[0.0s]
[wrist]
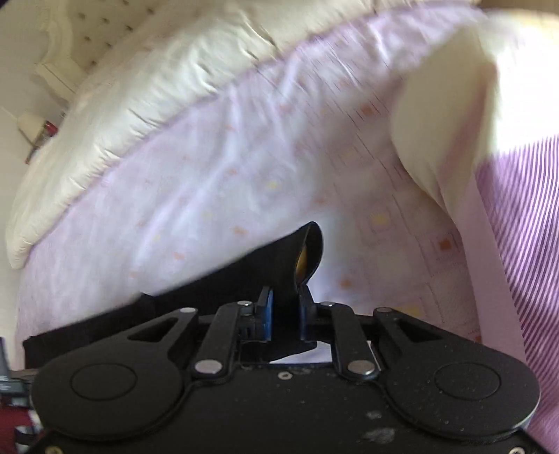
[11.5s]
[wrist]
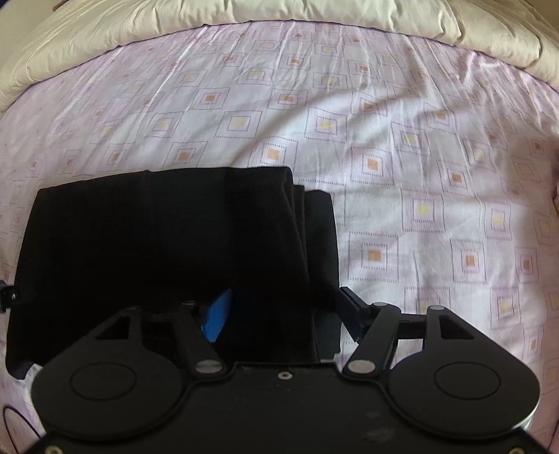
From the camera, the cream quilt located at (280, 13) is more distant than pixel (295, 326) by 172mm.
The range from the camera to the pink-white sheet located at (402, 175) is 214mm.
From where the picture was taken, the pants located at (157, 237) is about 152mm away.
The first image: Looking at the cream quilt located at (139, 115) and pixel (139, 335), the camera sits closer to pixel (139, 335).
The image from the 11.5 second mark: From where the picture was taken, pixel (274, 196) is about 152mm away.
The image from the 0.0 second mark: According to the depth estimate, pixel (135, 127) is 420mm from the camera.
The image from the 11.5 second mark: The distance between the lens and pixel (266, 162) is 220mm.
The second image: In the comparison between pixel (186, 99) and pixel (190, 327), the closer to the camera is pixel (190, 327).
